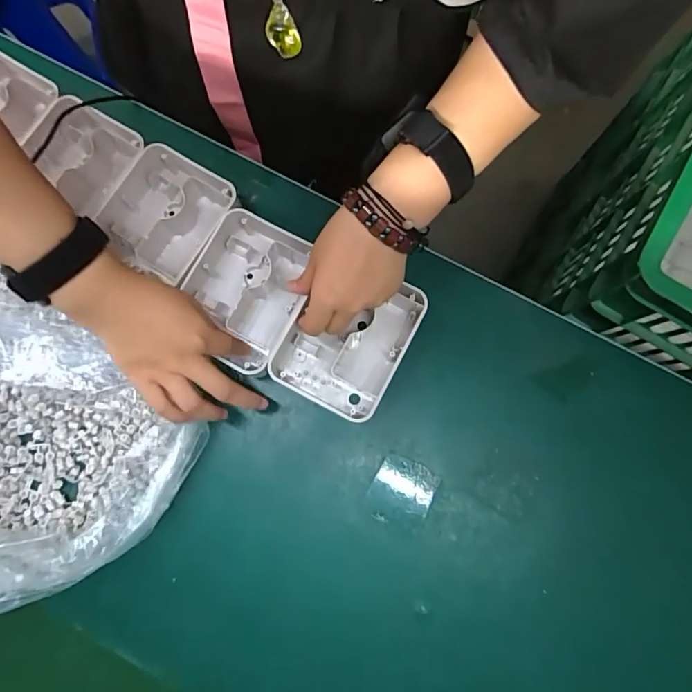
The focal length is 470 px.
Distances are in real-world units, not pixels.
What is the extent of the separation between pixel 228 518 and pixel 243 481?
3.3 centimetres

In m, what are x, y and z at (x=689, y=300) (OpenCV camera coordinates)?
(0.270, -0.036, 0.371)

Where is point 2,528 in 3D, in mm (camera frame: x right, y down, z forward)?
(-285, 151, 391)

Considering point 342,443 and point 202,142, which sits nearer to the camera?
point 342,443

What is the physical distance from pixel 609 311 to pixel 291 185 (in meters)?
0.343

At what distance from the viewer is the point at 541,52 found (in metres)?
0.287

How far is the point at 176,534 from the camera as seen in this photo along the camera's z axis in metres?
0.406

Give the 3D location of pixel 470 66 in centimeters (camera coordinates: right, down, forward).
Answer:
(8.2, -18.4, 31.1)

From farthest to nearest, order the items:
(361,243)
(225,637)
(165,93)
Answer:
(165,93) → (225,637) → (361,243)

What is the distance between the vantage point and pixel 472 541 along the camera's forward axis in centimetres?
40.9

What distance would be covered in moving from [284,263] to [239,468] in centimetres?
19.4

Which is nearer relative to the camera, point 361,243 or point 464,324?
point 361,243

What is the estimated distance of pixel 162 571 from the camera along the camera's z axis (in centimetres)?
39.9

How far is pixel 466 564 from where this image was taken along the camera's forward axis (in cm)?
40.4

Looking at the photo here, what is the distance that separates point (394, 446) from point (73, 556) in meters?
0.260

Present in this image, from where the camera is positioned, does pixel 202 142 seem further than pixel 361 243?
Yes

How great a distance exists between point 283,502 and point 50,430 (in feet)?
0.703

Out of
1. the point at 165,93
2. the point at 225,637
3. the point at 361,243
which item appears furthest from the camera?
the point at 165,93

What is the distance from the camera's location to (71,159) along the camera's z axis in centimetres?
46.4

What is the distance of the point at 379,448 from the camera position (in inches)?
16.71

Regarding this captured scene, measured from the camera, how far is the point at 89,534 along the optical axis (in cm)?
34.3

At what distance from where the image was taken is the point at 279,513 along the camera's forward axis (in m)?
0.414

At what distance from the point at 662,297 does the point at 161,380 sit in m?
0.399
